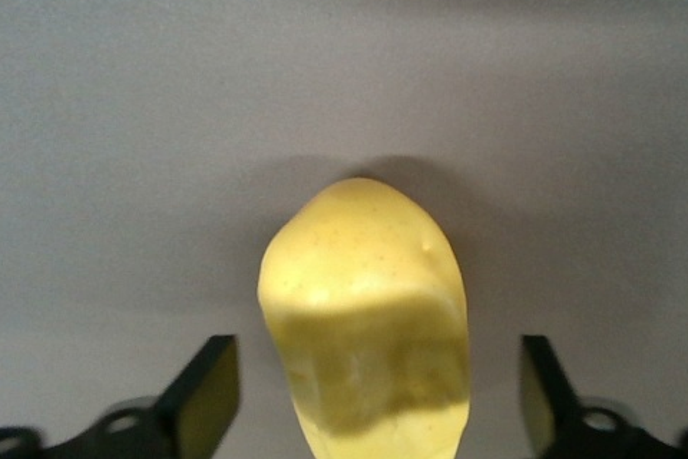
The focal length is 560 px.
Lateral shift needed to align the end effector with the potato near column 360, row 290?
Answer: 0.3cm left
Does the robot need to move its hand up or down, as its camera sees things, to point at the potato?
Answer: Up
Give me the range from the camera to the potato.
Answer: 13.6cm
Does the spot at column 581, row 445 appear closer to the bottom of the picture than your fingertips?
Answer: Yes
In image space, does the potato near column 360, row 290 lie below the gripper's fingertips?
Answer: No
